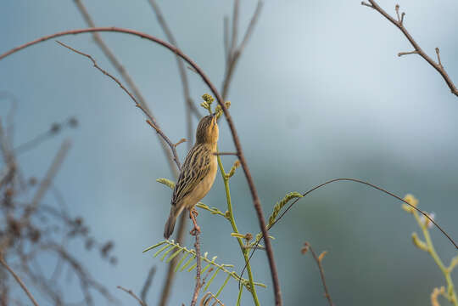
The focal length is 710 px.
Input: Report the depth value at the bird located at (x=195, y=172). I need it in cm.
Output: 55.2 centimeters or so.
